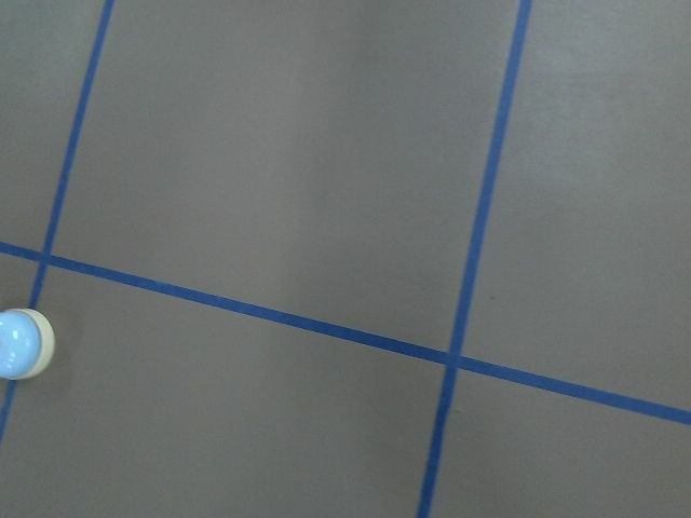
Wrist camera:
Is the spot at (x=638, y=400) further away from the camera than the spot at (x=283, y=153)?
no
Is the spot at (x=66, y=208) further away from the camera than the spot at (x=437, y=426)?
yes
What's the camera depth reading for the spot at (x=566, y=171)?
40.9 cm
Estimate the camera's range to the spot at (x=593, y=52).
41.6 cm
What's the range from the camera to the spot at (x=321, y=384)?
42.3 cm
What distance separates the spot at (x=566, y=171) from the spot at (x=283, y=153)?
24.3 cm
